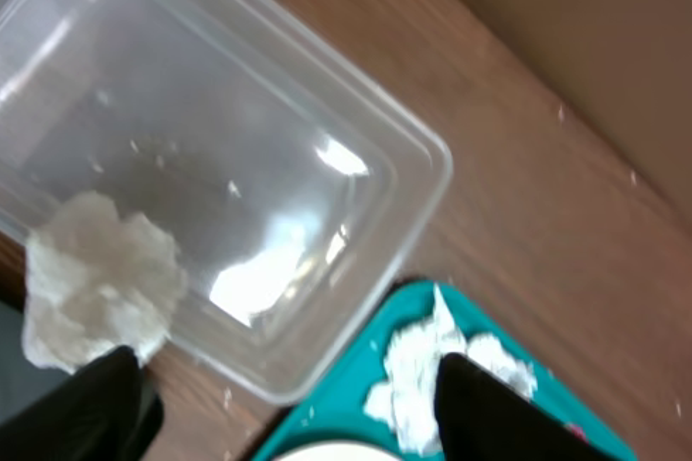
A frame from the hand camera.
> Is it true that the white tissue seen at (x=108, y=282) is anywhere but the left half of the image? Return JSON.
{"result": "no"}
> If I rotate the picture 90 degrees clockwise, is the gripper above or below the white tissue? Return JSON.
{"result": "below"}
